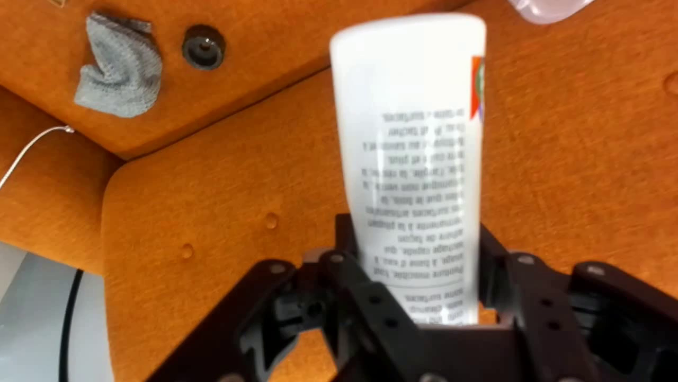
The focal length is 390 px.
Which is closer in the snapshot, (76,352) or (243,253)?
(243,253)

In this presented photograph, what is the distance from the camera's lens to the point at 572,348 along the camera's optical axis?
79 millimetres

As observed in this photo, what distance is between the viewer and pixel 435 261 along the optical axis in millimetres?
131

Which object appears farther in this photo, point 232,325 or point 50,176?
point 50,176

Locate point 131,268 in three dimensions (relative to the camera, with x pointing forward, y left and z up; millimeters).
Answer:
(697, 374, -134)

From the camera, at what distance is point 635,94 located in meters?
0.45

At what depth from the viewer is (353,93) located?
0.412 feet

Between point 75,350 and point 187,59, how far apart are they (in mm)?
913

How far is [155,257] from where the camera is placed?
67.3 centimetres

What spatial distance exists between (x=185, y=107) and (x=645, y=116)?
2.237ft

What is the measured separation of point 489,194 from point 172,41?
1.694 ft

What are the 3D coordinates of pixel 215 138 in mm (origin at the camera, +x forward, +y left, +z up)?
(699, 223, 99)

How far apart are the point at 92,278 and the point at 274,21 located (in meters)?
0.97

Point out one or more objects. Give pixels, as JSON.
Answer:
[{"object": "box", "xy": [551, 7]}]

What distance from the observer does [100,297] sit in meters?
1.09

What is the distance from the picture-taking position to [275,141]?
2.088 feet

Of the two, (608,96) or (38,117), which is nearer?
(608,96)

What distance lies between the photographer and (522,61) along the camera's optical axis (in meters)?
0.51
